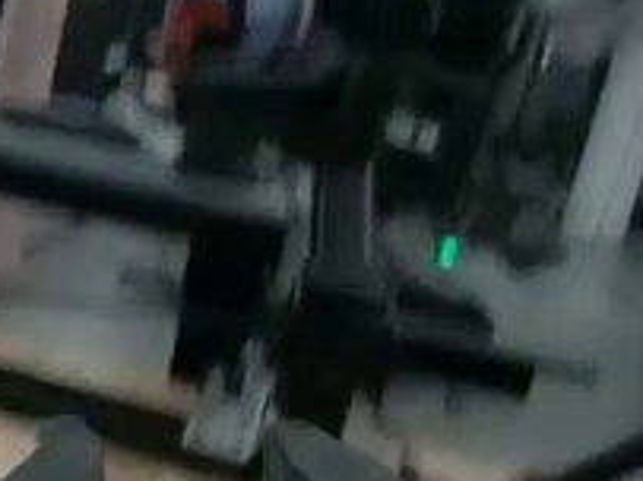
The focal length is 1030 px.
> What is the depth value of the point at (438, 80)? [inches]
21.6 inches.
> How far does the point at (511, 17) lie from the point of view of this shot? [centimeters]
57.0 centimeters.
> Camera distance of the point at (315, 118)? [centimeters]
52.8 centimeters.
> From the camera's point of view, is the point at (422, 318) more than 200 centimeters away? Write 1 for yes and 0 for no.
0
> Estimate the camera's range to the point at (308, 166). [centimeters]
53.6 centimeters.
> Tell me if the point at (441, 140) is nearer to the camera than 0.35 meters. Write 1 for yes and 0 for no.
0
